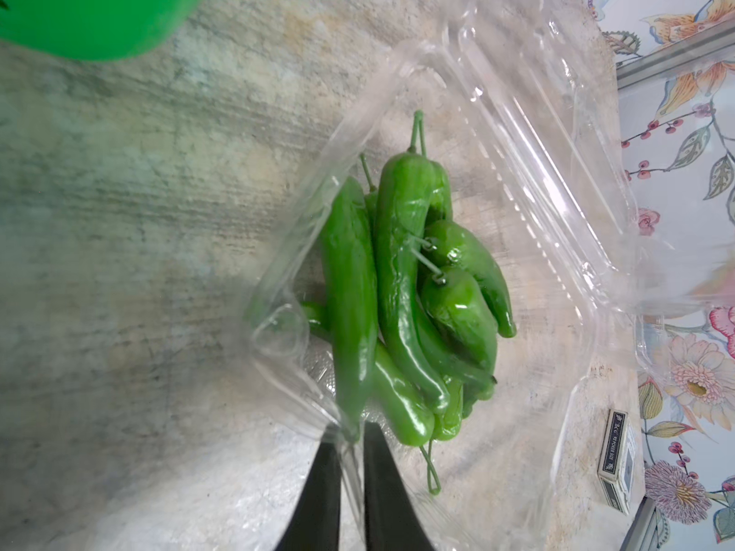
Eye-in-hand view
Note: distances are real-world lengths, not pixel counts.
* **est. distance pixel column 305, row 33 to pixel column 36, row 253:** 132 mm
* **depth at pixel column 36, row 253:** 81 mm
* **estimated 3D distance, pixel column 536, row 276 to pixel column 720, row 112:** 541 mm
* **measured distance pixel column 692, row 479 to pixel column 615, row 168:** 515 mm
* **sensor-to-pixel column 536, row 276 distance:** 298 mm
* **farther from viewpoint pixel column 115, row 367 vs pixel column 305, row 33:** pixel column 305, row 33
